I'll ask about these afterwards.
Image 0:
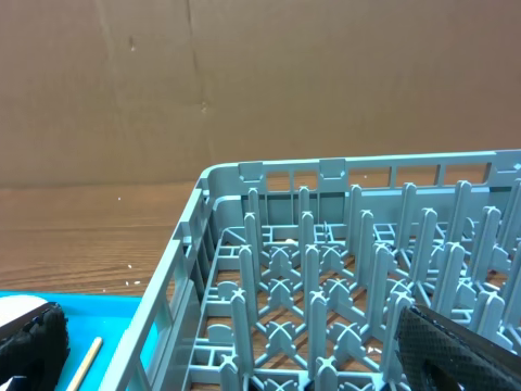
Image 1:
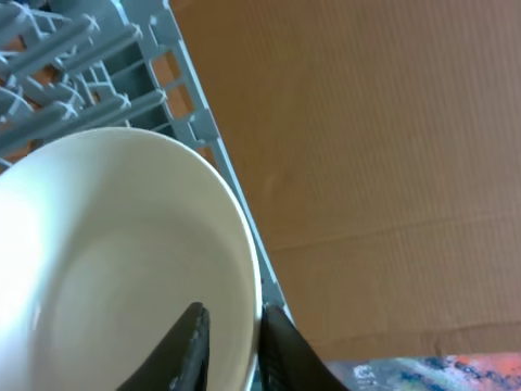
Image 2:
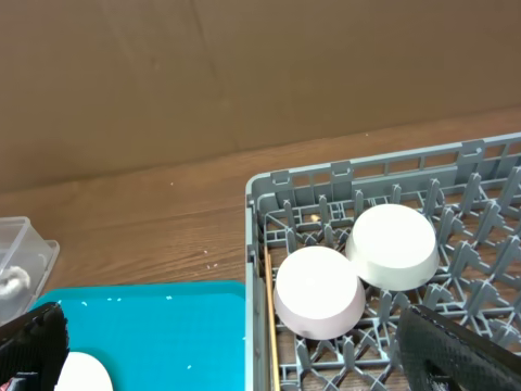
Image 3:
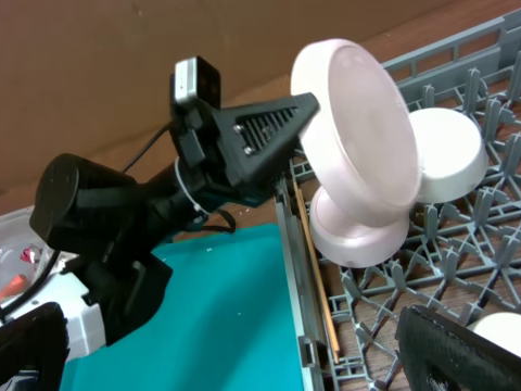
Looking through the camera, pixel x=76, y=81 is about 66.2cm away.
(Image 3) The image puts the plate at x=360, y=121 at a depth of 30.0cm.
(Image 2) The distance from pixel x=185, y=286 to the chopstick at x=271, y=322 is 16.3cm.
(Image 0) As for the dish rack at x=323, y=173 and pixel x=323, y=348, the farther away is the dish rack at x=323, y=173.
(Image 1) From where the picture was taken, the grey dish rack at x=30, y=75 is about 24.1cm away.
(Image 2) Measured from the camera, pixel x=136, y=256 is 64.3cm away.
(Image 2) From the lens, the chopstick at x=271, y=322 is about 48.2cm away.
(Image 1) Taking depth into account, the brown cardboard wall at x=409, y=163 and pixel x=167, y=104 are 31.2cm apart.
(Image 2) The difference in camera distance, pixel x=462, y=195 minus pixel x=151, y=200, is -15.0cm.
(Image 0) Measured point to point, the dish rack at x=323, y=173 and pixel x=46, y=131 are 51.9cm apart.
